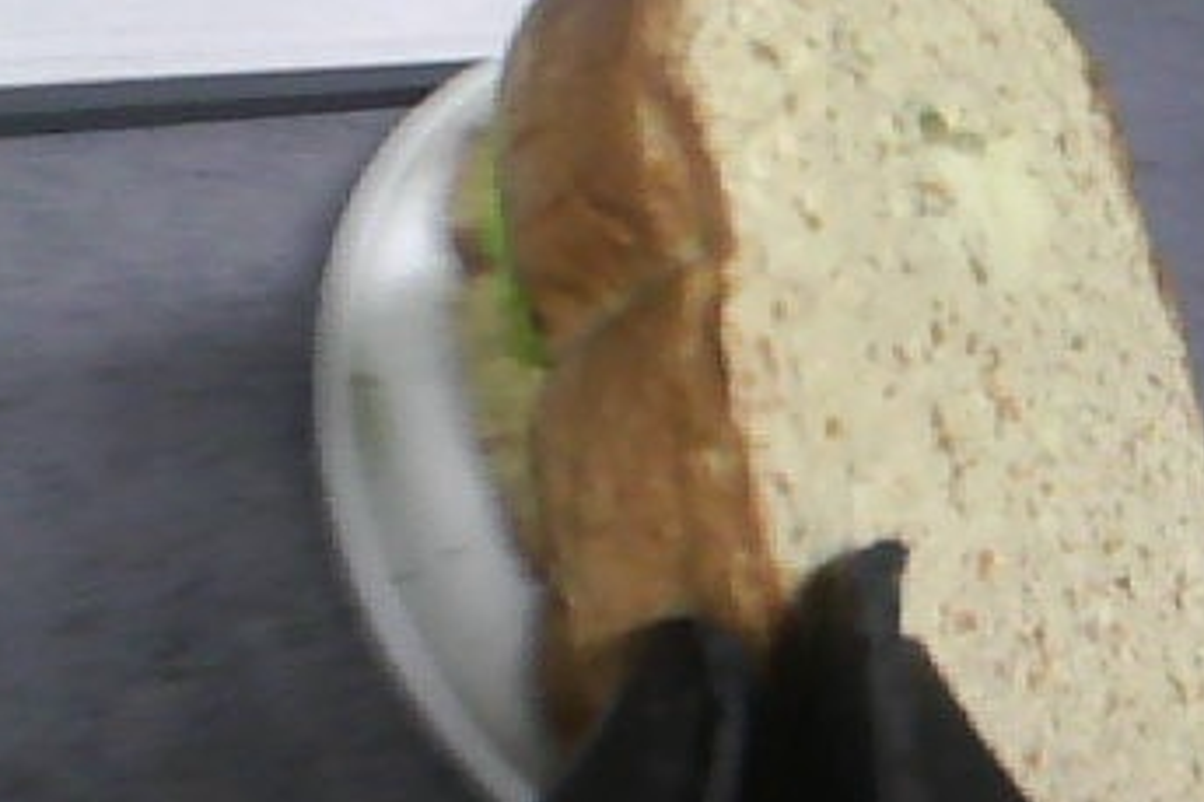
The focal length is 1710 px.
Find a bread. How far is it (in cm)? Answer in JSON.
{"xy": [834, 257], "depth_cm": 13.8}
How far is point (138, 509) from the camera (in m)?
0.273
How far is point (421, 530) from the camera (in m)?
0.297
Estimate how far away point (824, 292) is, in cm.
13.6
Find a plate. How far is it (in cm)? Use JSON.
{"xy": [435, 572], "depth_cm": 29.5}
